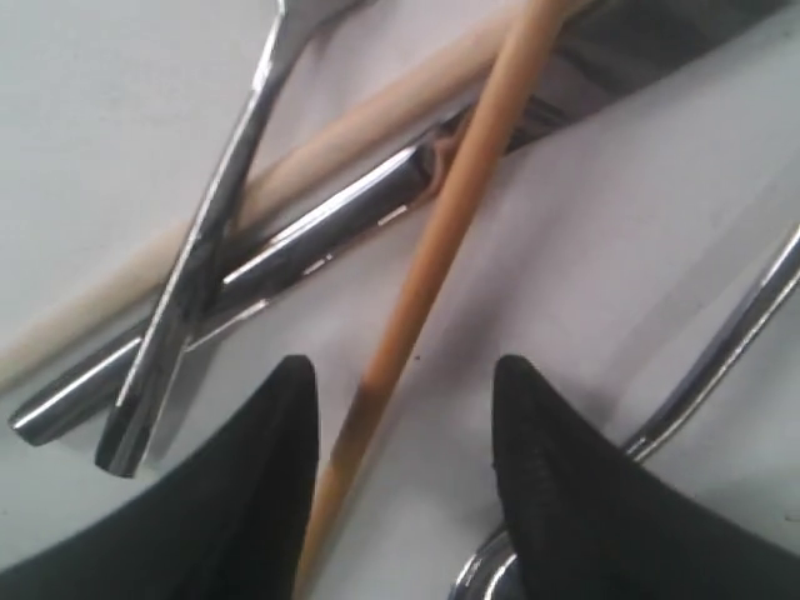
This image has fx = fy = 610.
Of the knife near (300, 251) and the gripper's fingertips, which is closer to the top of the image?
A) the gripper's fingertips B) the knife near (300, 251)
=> B
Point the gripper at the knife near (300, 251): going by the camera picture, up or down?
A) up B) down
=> A
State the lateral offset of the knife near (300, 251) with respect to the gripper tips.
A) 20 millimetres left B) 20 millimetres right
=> A
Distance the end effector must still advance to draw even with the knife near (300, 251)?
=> 24 millimetres
